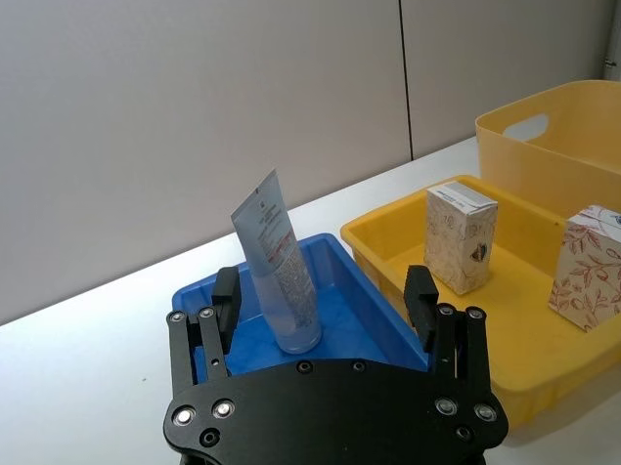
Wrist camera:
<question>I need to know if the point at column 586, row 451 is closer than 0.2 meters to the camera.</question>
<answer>no</answer>
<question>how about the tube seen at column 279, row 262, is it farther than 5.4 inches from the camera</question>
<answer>yes</answer>
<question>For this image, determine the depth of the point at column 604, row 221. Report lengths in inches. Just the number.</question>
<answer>11.2</answer>
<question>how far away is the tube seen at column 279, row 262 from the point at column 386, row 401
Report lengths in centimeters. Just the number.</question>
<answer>19.1</answer>
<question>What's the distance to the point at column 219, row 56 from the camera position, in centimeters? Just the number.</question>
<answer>45.0</answer>
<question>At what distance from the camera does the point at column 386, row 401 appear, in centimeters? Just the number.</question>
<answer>10.9</answer>
